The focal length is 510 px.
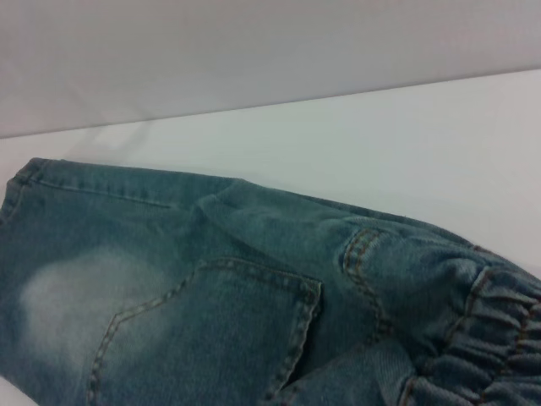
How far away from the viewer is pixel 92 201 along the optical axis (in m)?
0.437

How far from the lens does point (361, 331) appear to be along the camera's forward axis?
0.252m

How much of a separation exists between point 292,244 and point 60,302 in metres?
0.187

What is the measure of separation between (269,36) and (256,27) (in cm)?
1.1

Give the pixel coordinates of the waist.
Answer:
(482, 331)

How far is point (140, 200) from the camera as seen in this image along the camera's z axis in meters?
0.405

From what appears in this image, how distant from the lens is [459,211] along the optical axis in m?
0.284

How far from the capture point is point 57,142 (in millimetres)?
562

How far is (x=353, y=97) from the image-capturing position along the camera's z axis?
14.83 inches

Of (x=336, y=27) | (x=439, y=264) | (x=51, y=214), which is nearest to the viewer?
(x=439, y=264)

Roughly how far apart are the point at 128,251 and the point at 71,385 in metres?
0.098

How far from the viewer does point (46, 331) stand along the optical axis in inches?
14.09

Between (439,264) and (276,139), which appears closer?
(439,264)

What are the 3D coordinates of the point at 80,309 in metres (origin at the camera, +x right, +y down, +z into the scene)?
(-0.135, 0.072, 0.356)

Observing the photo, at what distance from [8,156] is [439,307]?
0.544 metres

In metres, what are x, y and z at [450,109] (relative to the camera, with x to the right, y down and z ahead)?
(0.111, -0.060, 0.327)

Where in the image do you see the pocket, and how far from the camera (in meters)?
(212, 331), 0.290 meters

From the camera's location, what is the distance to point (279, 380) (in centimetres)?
25.4

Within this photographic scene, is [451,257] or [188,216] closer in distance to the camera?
[451,257]
